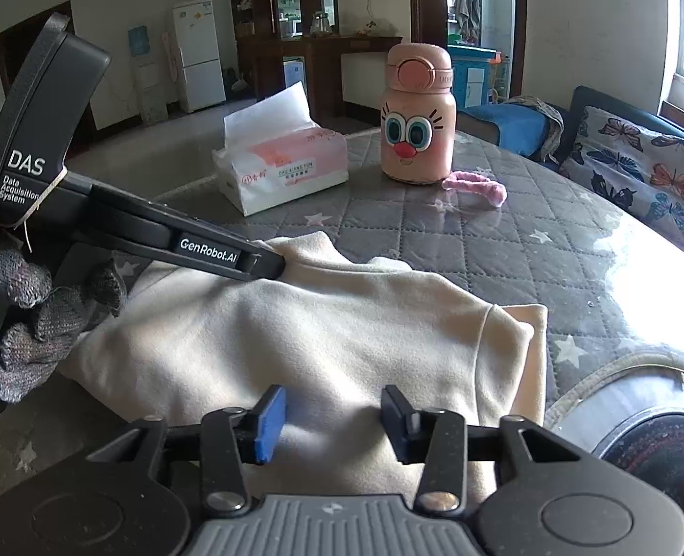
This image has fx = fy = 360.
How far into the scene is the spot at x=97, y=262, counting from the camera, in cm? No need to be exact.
About 14cm from the camera.

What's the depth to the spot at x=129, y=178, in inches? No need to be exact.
103in from the camera.

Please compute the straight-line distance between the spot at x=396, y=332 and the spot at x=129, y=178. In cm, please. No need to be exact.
Roughly 314cm in a straight line.

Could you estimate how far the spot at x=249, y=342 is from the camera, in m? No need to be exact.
Its depth is about 0.19m.

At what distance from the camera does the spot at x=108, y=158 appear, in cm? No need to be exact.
Maybe 314cm.

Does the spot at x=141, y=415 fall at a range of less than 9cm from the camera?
no

